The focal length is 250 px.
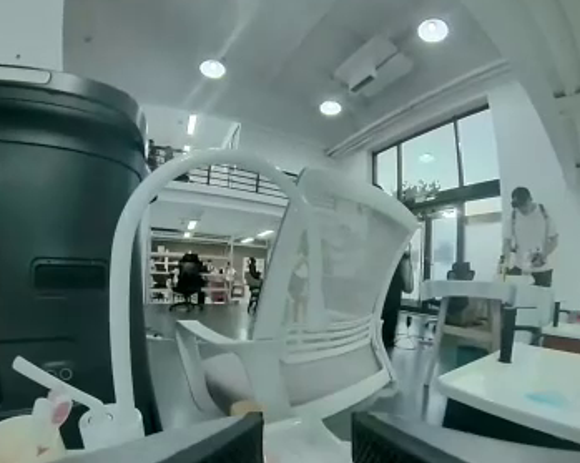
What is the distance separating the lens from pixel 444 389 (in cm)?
44.8

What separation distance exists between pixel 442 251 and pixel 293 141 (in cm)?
452.5

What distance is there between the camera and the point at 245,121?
5962 mm

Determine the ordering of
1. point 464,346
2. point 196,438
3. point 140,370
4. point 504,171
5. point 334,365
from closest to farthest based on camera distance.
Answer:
point 196,438 → point 140,370 → point 334,365 → point 464,346 → point 504,171

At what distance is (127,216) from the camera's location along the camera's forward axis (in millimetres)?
178

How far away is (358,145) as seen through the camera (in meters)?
6.473

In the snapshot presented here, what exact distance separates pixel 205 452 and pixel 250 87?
20.309 ft

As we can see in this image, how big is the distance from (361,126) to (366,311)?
6.522 meters

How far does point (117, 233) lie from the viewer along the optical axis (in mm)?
173

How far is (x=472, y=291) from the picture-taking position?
1186 millimetres

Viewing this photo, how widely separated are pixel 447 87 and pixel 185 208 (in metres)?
5.847

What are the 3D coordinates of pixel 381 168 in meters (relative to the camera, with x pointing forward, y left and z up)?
(6.466, -2.369, 1.731)

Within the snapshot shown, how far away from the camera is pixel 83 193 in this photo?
37.2cm

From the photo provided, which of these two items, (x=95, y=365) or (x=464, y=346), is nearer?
(x=95, y=365)

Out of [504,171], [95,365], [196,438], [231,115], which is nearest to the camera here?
[196,438]

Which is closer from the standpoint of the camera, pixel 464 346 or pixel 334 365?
pixel 334 365

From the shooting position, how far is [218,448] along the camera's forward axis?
0.055 meters

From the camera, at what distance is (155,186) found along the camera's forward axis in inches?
7.60

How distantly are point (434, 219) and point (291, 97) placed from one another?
4176mm

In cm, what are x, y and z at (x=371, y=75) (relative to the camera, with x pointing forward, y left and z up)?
(444.0, -146.3, 302.2)

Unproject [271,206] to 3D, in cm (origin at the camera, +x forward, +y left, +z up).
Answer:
(607.8, 43.6, 60.1)

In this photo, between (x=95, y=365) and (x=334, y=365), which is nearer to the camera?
(x=95, y=365)

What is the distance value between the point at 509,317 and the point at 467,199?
15.594ft
